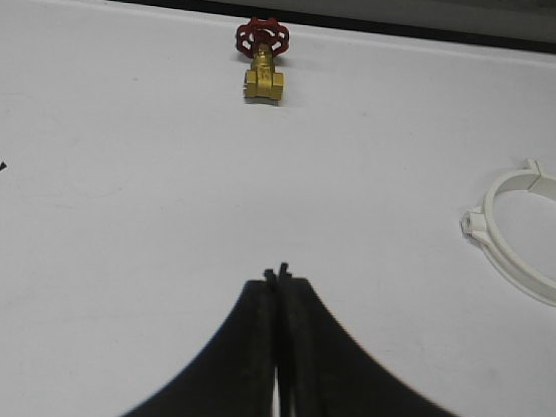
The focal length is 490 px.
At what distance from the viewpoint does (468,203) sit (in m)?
0.431

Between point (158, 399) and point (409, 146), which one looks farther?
point (409, 146)

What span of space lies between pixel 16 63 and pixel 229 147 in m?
0.205

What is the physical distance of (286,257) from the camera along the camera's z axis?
0.367 meters

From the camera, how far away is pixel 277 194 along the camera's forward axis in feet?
1.314

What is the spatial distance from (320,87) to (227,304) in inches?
9.97

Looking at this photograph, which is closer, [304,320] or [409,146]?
[304,320]

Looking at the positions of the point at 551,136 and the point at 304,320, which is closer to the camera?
the point at 304,320

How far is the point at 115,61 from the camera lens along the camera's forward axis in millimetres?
461

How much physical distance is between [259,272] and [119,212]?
0.112m

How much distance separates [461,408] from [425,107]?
291 millimetres

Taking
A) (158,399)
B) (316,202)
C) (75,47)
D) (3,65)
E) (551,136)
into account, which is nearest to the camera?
(158,399)

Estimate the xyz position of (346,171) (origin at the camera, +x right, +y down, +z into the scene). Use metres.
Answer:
(0.059, -0.032, 0.429)

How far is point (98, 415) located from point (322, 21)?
455mm

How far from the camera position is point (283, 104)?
467 millimetres

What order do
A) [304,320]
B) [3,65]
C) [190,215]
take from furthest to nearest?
[3,65] → [190,215] → [304,320]

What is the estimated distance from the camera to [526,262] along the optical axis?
0.402 m

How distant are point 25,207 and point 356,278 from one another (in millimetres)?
243

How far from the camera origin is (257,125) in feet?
1.454

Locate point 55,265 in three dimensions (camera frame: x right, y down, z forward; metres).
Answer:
(-0.149, 0.038, 0.332)

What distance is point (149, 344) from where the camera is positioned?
0.312 m

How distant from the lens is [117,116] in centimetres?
42.1

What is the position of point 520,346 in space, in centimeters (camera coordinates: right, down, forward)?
(17.0, 9.7, 35.5)
